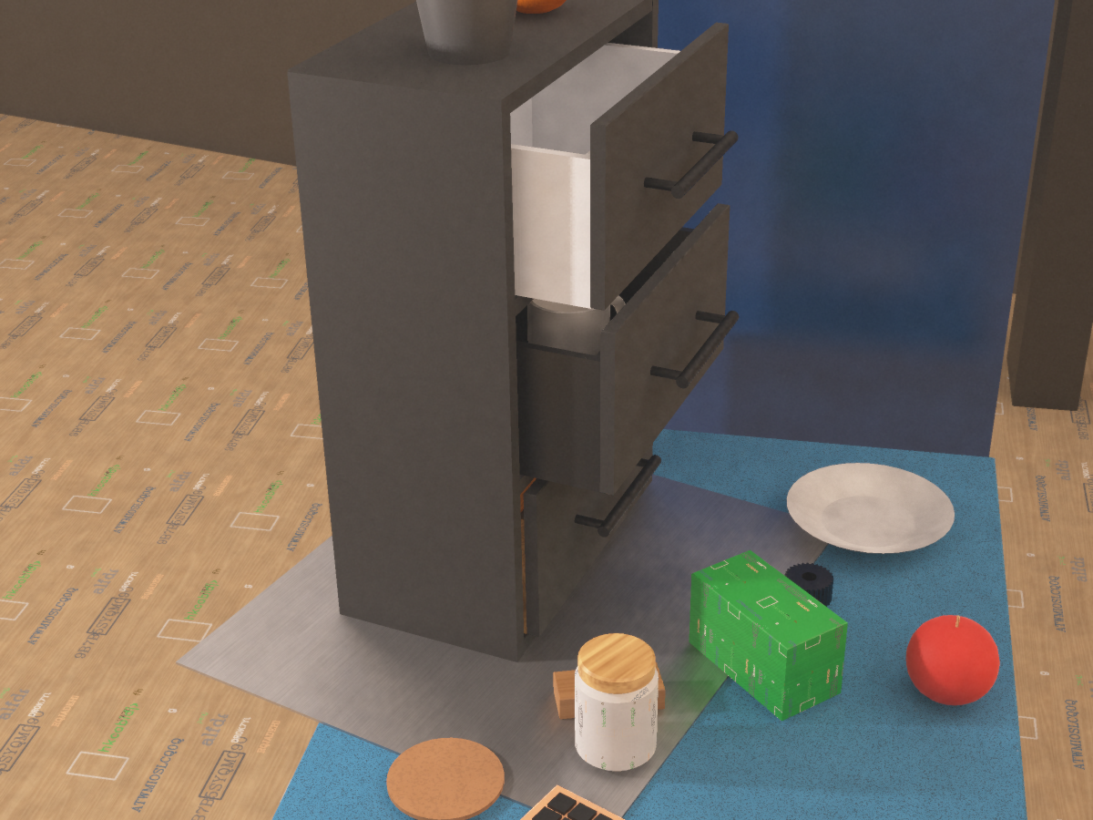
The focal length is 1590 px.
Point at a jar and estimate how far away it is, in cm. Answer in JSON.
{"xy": [616, 702], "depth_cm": 121.4}
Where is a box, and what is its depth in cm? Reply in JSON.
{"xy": [767, 634], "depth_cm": 128.5}
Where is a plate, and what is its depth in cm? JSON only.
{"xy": [870, 507], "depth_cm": 157.2}
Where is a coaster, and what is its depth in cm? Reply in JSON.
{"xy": [445, 780], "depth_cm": 124.3}
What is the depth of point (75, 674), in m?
2.868
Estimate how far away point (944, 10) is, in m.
1.594
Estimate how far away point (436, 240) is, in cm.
120.6
